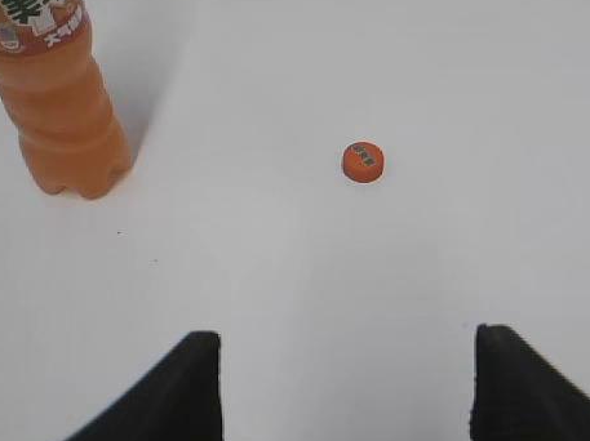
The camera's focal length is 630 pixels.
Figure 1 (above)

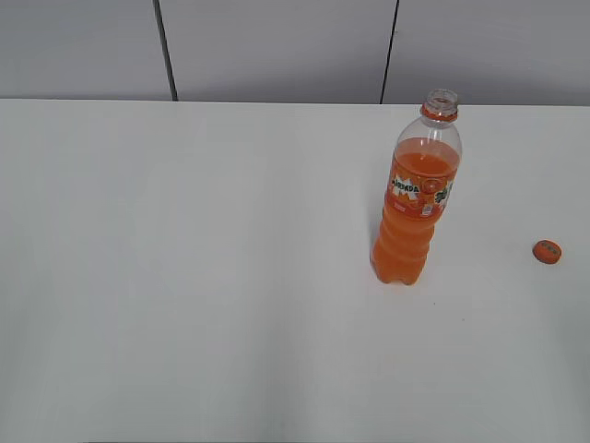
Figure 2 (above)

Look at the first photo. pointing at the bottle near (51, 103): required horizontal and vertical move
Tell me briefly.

The move is 0.149 m left and 0.004 m up.

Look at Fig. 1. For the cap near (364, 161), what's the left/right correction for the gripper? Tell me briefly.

Should be 0.014 m right.

